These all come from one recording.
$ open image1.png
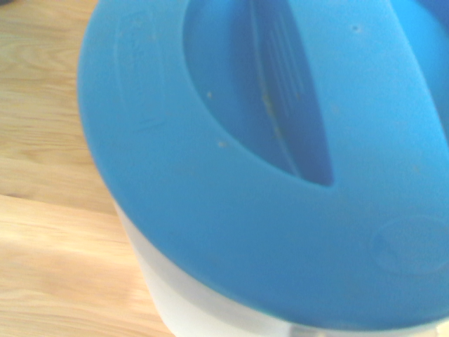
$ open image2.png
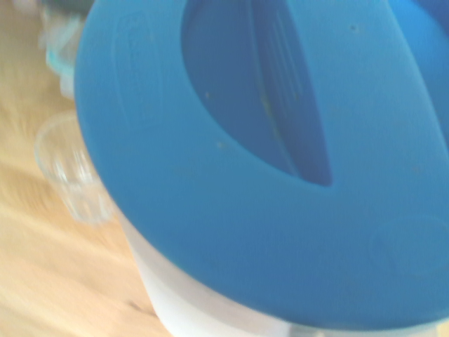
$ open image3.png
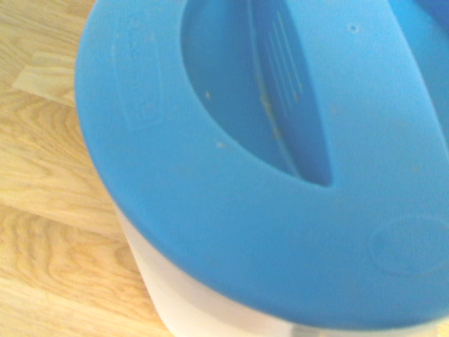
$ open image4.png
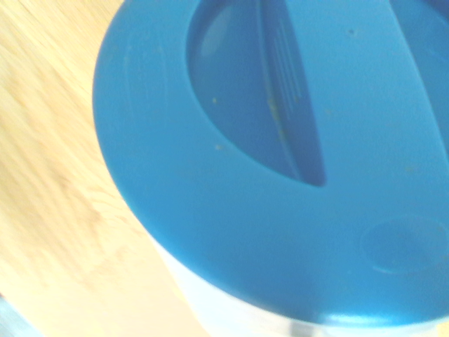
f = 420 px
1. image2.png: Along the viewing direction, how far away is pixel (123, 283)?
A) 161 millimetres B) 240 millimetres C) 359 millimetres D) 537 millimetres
D
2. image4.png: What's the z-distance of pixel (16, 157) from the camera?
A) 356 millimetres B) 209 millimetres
A
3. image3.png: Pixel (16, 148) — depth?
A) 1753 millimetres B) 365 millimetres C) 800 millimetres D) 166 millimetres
B
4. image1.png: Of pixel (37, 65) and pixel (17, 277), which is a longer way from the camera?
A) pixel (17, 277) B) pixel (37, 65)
B
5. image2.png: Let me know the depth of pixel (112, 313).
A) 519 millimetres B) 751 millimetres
A
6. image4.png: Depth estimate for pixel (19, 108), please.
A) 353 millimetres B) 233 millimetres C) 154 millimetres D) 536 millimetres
A
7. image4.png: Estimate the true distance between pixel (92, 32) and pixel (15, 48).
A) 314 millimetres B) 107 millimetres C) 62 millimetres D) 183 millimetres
C
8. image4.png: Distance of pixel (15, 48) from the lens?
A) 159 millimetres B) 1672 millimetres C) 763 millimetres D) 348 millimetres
D
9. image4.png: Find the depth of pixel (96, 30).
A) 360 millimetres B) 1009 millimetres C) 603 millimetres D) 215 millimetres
A
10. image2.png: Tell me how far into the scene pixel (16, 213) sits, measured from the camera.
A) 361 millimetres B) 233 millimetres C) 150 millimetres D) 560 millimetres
D
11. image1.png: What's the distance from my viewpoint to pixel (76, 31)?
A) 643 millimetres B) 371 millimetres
A
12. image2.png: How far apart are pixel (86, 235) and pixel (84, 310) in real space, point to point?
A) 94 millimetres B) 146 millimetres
A
